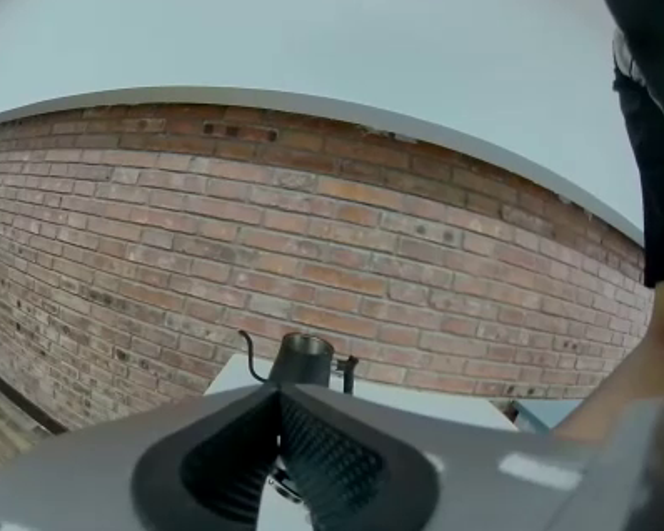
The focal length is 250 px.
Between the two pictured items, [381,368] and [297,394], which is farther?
[381,368]

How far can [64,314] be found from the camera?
1.925ft

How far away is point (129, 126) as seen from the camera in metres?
0.58

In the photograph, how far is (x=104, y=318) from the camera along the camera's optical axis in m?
0.61

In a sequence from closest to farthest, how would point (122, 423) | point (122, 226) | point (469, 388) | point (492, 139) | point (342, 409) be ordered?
point (122, 423)
point (342, 409)
point (492, 139)
point (122, 226)
point (469, 388)

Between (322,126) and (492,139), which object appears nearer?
(492,139)

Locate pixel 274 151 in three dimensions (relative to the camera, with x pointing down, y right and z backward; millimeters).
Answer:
(-311, -147, -635)

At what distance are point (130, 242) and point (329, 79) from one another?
0.71m

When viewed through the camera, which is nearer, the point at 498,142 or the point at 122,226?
the point at 498,142

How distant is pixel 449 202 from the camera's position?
683 mm

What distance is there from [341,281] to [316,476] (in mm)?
589

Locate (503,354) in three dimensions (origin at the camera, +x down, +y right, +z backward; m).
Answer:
(0.273, 0.544, -0.725)

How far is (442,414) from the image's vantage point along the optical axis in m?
0.59

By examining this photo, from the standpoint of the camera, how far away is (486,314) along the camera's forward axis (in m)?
0.71

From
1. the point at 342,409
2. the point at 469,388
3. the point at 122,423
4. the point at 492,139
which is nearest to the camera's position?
the point at 122,423

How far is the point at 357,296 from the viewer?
672 millimetres

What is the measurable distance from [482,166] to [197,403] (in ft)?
2.80

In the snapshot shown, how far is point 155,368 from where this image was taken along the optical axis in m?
0.63

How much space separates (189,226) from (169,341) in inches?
13.85

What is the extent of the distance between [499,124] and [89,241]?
1231mm

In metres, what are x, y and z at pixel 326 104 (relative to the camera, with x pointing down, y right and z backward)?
(-0.372, -0.002, -0.532)

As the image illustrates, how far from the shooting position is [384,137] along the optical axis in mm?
657

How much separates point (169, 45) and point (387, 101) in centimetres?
58.8
